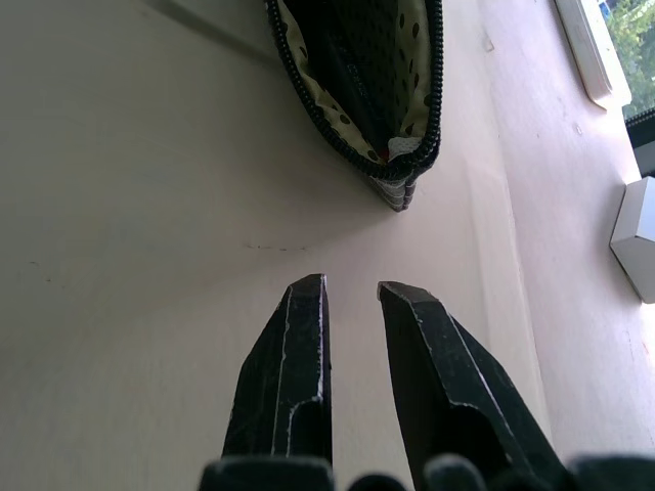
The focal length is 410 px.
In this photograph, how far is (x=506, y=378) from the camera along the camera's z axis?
0.208ft

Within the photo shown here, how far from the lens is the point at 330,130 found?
6.56 inches

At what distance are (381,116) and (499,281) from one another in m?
0.15

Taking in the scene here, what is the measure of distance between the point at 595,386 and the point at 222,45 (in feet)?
1.13

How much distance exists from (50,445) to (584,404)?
323mm

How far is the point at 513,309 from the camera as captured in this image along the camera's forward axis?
0.875ft

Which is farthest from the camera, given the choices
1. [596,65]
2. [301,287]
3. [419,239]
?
[596,65]

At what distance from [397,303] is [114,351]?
0.09 meters

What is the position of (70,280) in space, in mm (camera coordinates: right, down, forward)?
(-76, 10, 119)

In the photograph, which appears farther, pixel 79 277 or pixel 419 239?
pixel 419 239

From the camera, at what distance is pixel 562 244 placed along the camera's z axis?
13.55 inches

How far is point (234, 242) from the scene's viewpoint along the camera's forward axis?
154 millimetres

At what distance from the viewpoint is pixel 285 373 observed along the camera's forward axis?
62mm

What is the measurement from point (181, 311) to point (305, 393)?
3.49 inches

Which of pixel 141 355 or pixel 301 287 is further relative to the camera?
pixel 141 355

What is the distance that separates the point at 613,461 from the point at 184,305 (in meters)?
0.12

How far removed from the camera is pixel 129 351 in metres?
0.12

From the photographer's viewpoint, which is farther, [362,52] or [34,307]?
[362,52]

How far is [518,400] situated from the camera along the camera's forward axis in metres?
0.06

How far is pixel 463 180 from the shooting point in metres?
0.28

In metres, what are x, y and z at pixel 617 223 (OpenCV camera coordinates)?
(0.317, -0.024, 0.432)

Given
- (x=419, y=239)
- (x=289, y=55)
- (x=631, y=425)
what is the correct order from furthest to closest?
1. (x=631, y=425)
2. (x=419, y=239)
3. (x=289, y=55)

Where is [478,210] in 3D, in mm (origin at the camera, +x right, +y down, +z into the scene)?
(106, -25, 278)
